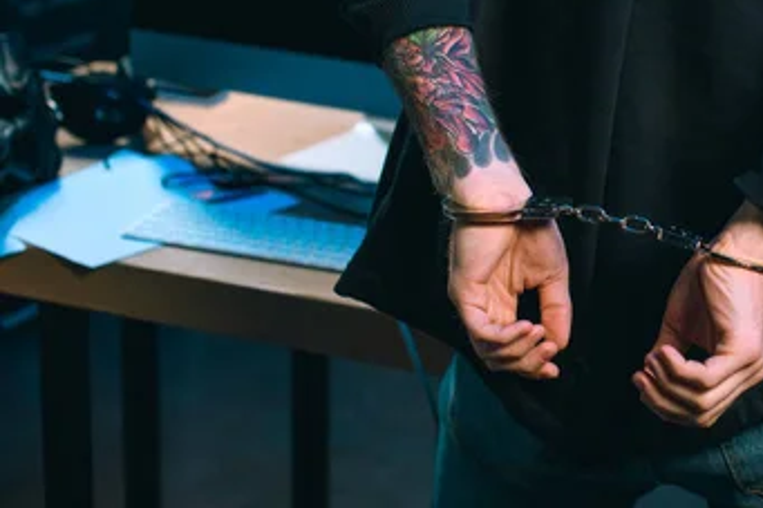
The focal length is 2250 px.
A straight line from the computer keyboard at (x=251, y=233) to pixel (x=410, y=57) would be 71 centimeters long.
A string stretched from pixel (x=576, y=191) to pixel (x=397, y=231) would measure 16 centimeters.
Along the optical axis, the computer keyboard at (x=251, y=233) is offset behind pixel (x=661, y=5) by 61 centimeters.
